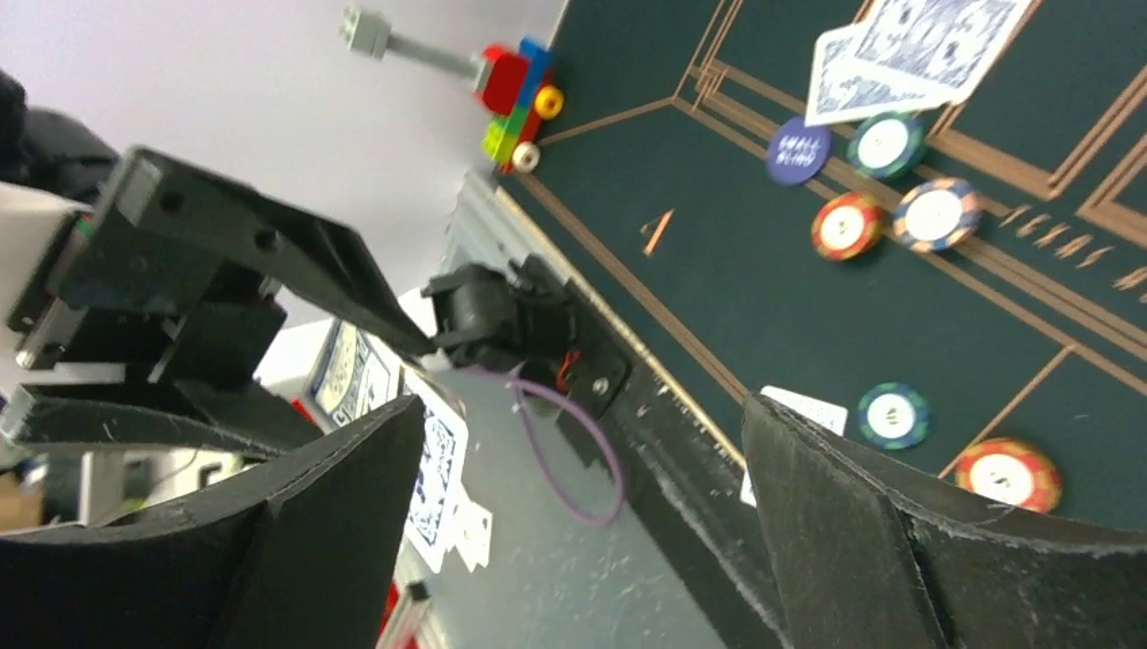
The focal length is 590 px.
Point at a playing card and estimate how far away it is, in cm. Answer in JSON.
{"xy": [929, 43], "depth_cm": 35.3}
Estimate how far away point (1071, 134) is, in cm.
30.1
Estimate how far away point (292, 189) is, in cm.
67.1
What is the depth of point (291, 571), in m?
0.08
